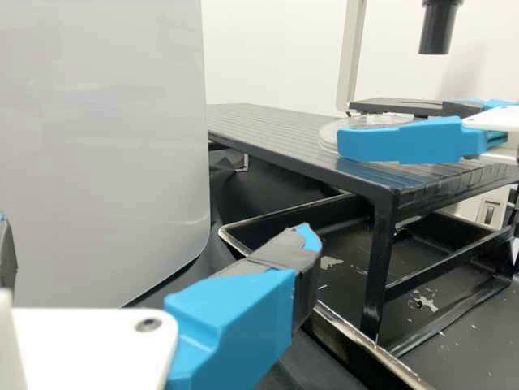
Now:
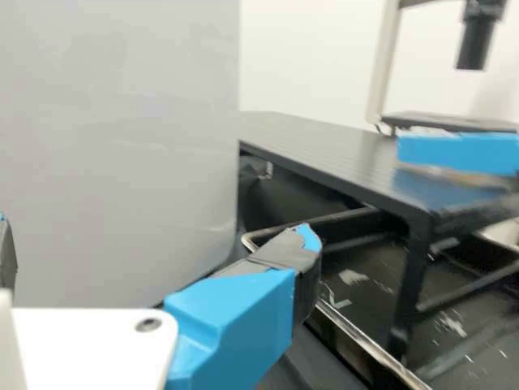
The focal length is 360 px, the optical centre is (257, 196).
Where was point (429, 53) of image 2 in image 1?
[396, 39]
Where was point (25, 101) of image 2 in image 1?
out of view
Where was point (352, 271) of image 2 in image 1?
[328, 257]
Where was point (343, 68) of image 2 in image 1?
[314, 58]
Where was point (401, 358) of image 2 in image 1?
[374, 337]
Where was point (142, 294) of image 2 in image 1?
[117, 293]
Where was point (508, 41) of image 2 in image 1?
[471, 25]
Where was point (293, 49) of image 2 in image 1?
[264, 40]
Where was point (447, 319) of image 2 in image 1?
[420, 297]
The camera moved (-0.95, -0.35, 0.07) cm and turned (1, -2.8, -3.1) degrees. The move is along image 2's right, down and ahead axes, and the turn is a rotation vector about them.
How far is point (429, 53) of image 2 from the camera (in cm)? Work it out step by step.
In image 1: (396, 39)
Lens distortion: small
Without the rotation = (396, 39) rotated by (-1, 2.8, 3.1) degrees = (424, 52)
Parallax in x = 424 - 429 = -5 px, too small to triangulate
Depth by eye ≈ 78.5 cm
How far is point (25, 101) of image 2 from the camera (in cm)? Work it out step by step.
In image 1: out of view, so can't triangulate
Depth by eye ≈ 23.6 cm
